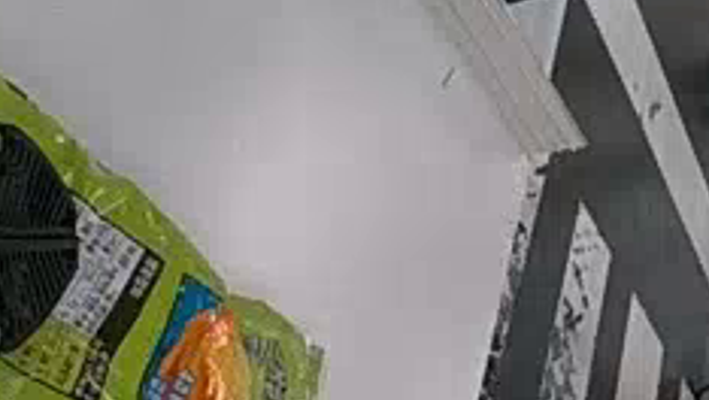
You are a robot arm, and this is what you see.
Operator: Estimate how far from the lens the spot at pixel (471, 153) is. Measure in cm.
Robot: Around 50.0 cm.
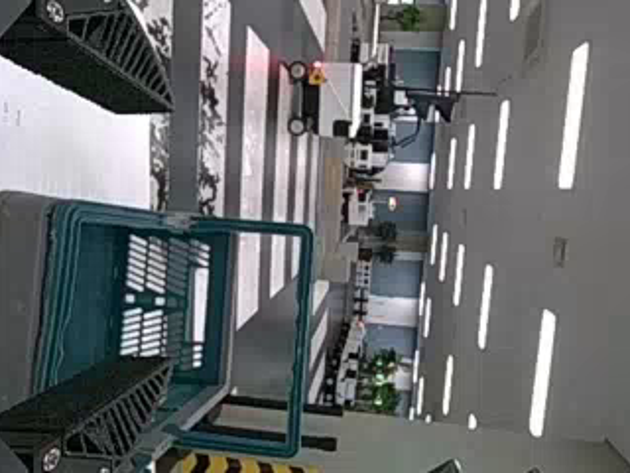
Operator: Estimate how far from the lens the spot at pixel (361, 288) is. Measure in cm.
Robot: Around 1329.4 cm.
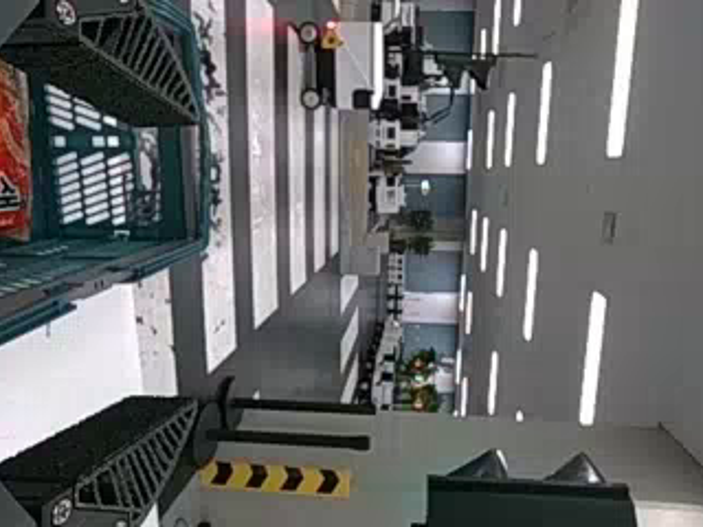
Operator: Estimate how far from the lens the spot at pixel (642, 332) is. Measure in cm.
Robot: Around 320.2 cm.
